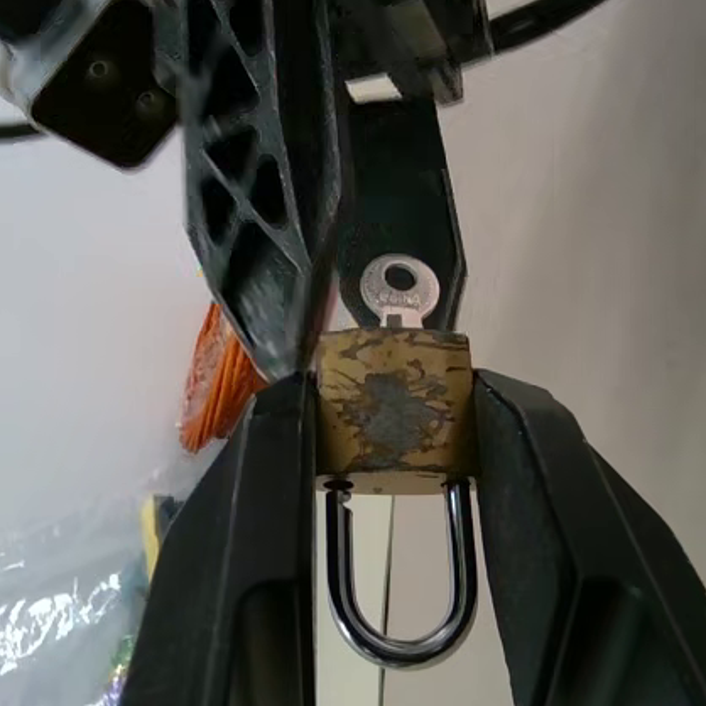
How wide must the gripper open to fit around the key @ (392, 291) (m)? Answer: 0.014
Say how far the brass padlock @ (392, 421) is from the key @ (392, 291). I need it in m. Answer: 0.033
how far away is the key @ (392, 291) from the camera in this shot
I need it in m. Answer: 0.116
